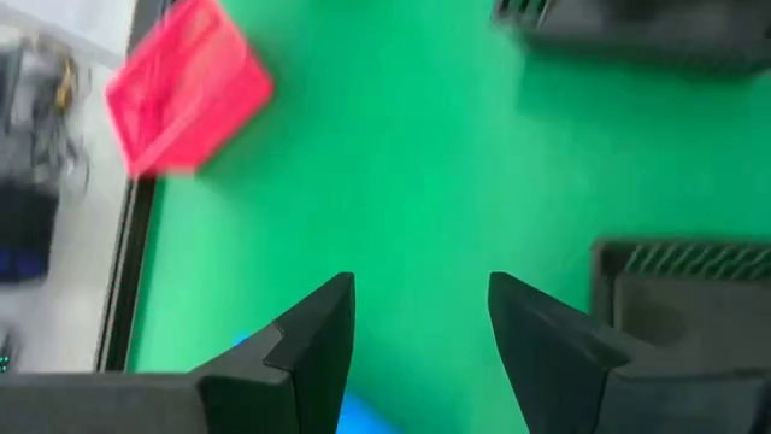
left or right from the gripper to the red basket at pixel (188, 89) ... left
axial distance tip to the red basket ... 33.9 centimeters
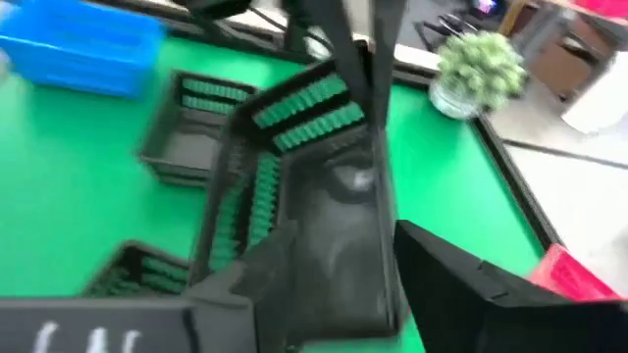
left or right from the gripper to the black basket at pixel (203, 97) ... left
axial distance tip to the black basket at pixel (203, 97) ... 32.1 centimeters
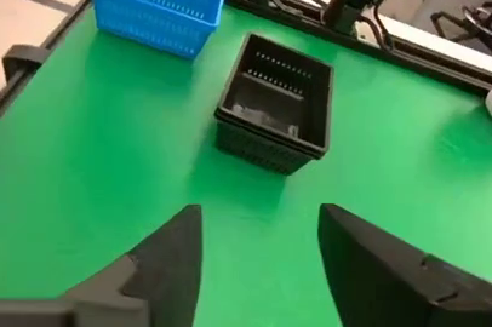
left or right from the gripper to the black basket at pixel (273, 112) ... right
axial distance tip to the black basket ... 35.9 centimeters
